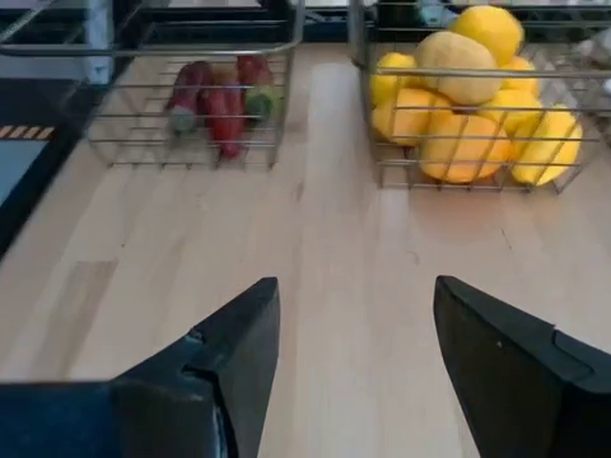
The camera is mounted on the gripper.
<question>How distant is the yellow lemon at 486,23 from the gripper fingertips?</question>
<answer>0.370m</answer>
